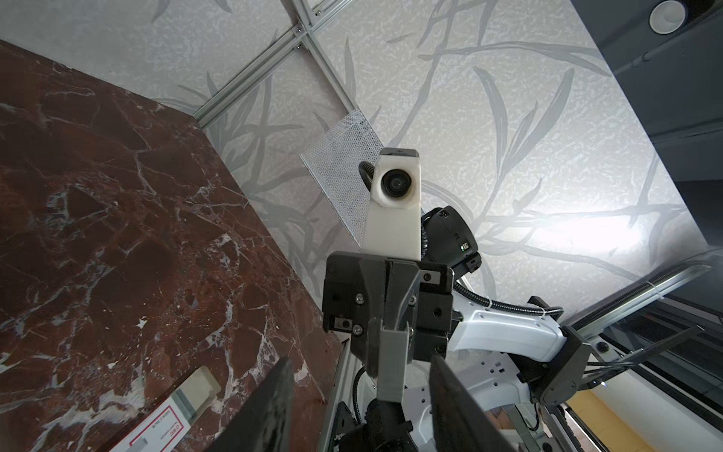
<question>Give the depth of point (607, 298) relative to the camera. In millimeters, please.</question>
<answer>688 mm</answer>
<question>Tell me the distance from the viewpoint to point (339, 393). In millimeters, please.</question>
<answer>544 mm</answer>
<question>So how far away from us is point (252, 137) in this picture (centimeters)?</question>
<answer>72.7 cm</answer>
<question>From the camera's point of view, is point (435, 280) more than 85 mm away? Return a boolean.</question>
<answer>true</answer>
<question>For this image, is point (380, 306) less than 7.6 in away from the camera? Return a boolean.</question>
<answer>true</answer>
